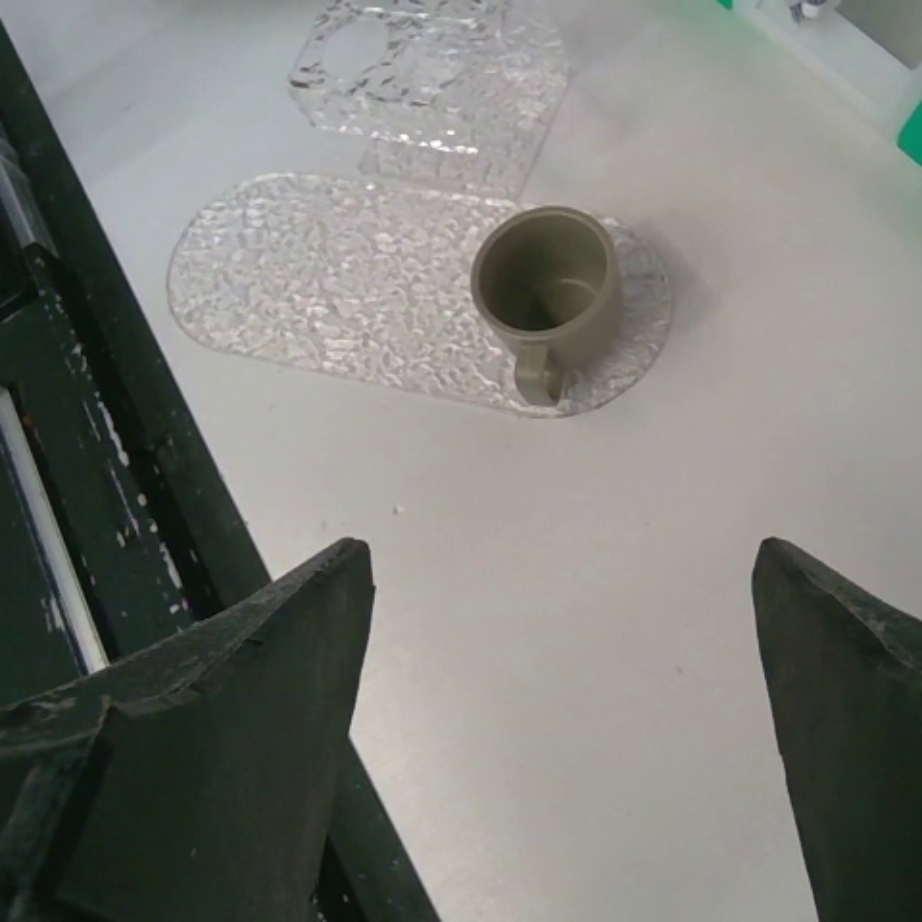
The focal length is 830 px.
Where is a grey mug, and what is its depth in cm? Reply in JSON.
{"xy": [550, 292], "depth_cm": 41.0}
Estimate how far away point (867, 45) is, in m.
0.388
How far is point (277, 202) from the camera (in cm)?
48.2
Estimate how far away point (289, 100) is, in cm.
51.0
